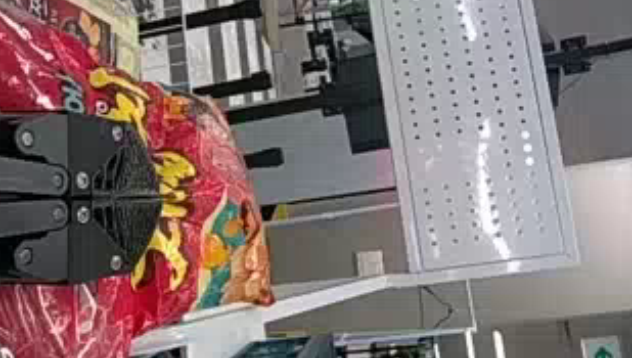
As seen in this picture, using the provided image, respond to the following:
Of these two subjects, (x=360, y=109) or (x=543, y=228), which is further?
(x=360, y=109)

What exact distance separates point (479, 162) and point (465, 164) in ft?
0.051

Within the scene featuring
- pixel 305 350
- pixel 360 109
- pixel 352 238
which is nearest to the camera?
pixel 305 350

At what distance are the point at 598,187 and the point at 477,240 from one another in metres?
1.754

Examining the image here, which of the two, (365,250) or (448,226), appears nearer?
(448,226)

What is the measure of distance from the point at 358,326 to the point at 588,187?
1.170 meters

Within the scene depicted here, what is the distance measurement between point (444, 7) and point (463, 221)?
26.4 centimetres

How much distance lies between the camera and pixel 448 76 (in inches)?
20.93

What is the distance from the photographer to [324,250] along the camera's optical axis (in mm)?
2111

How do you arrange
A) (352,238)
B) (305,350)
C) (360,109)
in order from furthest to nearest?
1. (352,238)
2. (360,109)
3. (305,350)

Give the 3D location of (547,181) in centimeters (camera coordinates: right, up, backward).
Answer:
(25.2, -0.3, -48.8)

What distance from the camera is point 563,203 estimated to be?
1.573 ft

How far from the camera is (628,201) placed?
6.163 feet

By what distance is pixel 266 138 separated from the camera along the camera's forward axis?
226.8cm

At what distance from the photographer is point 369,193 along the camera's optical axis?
217.9 centimetres

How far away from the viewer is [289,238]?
214.8 centimetres

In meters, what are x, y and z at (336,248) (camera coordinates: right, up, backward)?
(0.095, -0.332, -2.103)

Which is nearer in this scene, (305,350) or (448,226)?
(448,226)

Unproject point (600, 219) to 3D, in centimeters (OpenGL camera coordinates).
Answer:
(120.3, -17.5, -188.6)

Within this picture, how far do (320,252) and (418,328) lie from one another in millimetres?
562

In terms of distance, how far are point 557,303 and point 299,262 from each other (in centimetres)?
113.5

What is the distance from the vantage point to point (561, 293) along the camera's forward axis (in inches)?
73.44

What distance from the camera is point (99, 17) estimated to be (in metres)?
0.456
